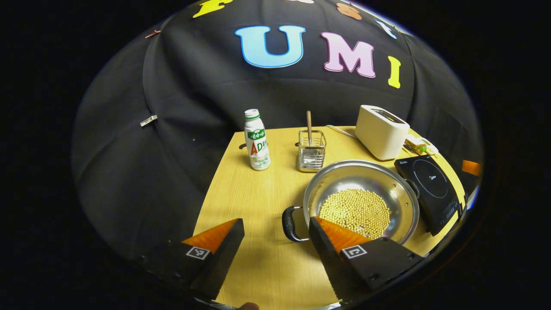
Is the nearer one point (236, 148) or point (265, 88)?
point (236, 148)

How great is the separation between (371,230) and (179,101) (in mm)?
905

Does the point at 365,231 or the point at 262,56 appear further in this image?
the point at 262,56

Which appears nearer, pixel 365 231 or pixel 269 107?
pixel 365 231

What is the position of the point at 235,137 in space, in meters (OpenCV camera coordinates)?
(-0.187, -0.100, 0.587)

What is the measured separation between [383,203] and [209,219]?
1.430ft

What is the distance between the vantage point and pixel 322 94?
643mm

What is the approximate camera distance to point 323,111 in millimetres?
707

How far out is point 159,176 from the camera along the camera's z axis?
46.7 cm

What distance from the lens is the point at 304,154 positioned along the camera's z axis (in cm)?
37.6

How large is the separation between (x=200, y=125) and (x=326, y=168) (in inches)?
24.45

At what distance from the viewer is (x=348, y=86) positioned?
607mm

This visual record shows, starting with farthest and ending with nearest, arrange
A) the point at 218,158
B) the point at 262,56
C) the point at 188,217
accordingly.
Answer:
the point at 218,158, the point at 188,217, the point at 262,56

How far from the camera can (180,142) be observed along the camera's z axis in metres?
0.594

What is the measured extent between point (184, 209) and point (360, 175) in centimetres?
78.4

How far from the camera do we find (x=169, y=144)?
1.834 ft

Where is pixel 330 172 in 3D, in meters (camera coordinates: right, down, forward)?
(0.124, 0.039, 0.314)

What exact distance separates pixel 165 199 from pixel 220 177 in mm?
393

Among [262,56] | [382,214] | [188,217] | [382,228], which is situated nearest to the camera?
[382,228]

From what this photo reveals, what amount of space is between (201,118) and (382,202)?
80.2 centimetres

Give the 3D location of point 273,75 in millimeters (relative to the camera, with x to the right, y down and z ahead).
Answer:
(-21, -439, 549)

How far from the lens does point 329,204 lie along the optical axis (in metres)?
0.293

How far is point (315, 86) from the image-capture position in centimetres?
61.0
